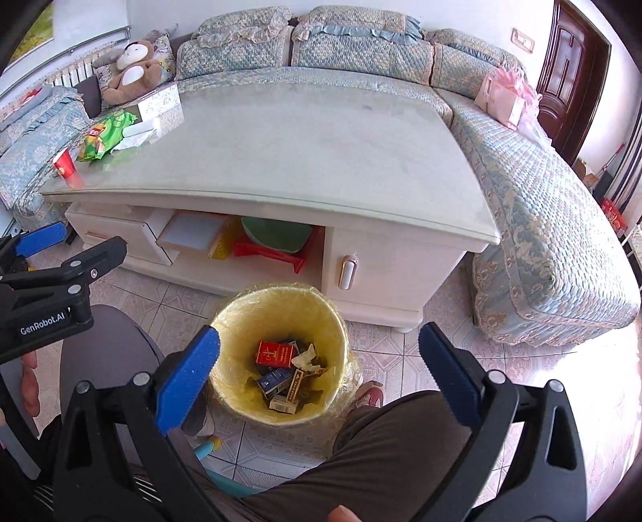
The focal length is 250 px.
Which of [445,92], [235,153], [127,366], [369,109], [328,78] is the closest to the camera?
[127,366]

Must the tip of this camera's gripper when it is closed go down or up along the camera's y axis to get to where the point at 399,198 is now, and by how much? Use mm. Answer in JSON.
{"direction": "up", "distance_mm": 123}

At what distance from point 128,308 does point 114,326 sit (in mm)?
615

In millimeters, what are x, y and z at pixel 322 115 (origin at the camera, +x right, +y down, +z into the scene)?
(2, -343, 523)

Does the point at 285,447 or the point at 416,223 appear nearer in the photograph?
the point at 416,223

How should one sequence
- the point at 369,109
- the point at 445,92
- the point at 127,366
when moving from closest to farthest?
the point at 127,366 → the point at 369,109 → the point at 445,92

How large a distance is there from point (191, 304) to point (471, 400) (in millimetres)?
800

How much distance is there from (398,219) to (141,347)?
0.395 m

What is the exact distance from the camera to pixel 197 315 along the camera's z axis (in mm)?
684

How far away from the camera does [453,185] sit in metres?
0.377

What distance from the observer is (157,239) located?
0.581 m

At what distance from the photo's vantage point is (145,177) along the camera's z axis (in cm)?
36.9

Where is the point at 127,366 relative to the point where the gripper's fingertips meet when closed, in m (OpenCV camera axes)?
(-0.228, 0.090, 0.072)

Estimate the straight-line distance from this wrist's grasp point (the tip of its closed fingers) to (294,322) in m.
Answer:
0.414

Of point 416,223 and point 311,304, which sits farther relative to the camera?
point 311,304

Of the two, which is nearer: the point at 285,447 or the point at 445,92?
the point at 285,447

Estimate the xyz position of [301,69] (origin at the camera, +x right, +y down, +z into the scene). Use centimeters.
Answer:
(-11.9, -113.8, 116.8)

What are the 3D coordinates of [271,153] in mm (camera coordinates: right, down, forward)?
(-87, -183, 401)

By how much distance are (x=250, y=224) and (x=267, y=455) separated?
0.618m

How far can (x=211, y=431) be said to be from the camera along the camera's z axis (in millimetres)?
479

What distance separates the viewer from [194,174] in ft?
1.203

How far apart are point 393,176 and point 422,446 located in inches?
14.59

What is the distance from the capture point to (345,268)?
0.481m

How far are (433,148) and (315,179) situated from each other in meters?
0.295

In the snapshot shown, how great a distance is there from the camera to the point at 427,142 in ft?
1.547

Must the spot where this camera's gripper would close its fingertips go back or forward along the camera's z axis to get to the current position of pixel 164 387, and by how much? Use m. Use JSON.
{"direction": "back", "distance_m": 0.069}

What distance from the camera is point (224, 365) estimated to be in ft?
1.276
